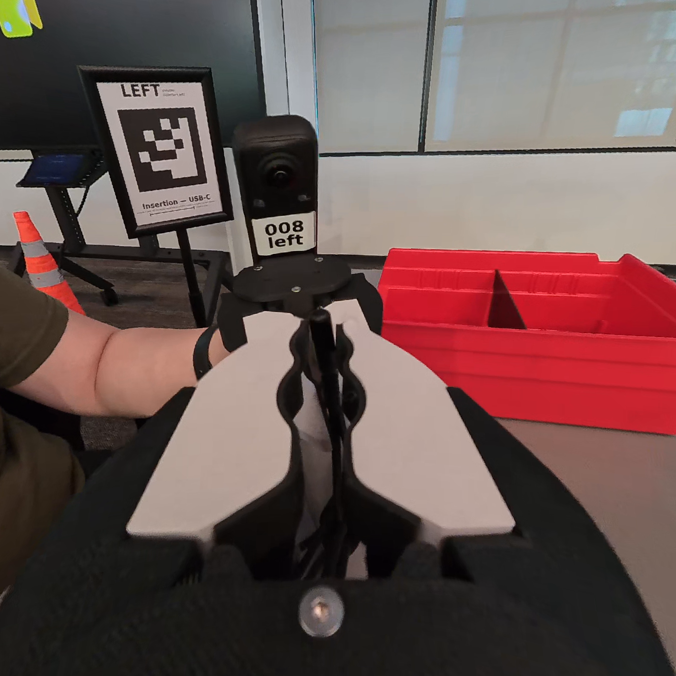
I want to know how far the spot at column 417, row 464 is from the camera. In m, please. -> Approx. 0.08 meters.
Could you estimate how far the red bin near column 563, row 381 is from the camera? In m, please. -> Approx. 0.33 meters.
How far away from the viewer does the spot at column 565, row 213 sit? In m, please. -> Approx. 2.64 meters.
